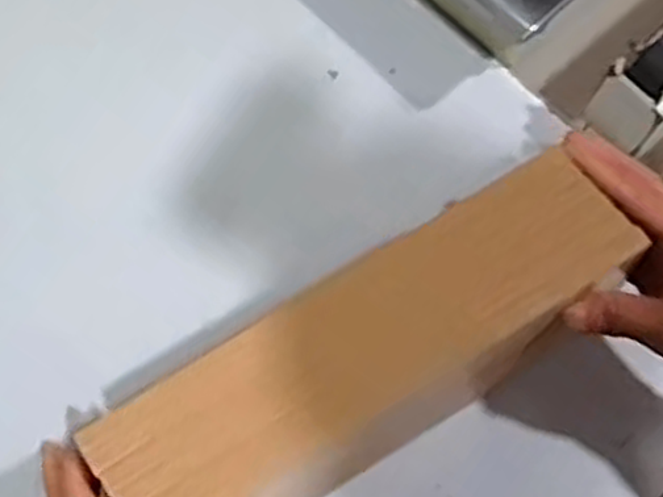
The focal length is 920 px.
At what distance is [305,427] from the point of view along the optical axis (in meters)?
0.47

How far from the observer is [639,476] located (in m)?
0.58

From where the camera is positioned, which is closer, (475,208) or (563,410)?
(475,208)

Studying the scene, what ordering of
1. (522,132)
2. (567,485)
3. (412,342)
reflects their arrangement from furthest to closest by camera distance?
(522,132)
(567,485)
(412,342)

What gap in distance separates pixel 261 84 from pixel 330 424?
305 millimetres

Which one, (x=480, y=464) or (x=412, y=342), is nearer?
(x=412, y=342)

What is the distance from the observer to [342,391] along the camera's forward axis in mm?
473

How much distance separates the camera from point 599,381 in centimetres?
59.7

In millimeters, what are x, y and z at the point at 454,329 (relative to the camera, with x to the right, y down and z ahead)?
(65, 43, 487)

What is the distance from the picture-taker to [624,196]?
49.5cm

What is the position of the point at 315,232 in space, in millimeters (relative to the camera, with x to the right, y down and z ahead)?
(-12, -12, 682)

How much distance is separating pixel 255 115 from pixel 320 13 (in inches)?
3.44

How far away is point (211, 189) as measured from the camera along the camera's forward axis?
2.233 feet

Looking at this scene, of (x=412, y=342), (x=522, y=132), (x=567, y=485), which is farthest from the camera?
(x=522, y=132)

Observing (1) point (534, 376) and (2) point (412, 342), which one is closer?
(2) point (412, 342)

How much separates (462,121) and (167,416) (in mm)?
323

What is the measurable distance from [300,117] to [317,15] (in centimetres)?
7.7

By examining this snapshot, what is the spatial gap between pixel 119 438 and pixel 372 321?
0.14m

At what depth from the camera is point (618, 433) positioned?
592mm

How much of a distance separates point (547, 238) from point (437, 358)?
87 mm

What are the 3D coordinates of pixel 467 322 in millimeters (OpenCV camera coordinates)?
(72, 40, 488)

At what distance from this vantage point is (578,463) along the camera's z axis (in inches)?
22.86

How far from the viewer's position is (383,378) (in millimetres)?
479
